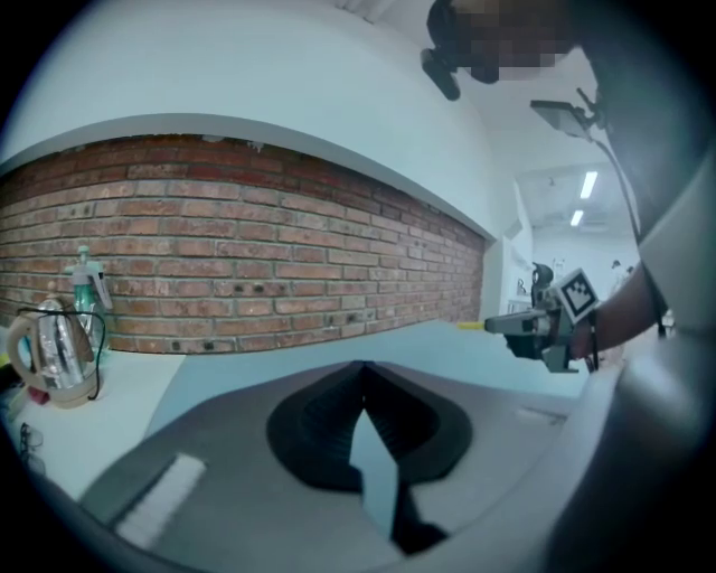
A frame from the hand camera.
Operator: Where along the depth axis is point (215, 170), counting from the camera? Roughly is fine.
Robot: 36cm.
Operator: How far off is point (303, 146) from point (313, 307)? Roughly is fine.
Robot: 53cm.
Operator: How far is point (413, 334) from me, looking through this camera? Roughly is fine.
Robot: 74cm.
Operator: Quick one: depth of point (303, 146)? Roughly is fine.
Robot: 42cm.
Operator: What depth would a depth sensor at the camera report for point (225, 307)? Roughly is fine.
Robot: 42cm.
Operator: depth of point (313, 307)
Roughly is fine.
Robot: 57cm.
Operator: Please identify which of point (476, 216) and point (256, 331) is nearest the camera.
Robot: Point (256, 331).
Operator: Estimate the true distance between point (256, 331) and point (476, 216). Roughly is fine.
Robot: 137cm.
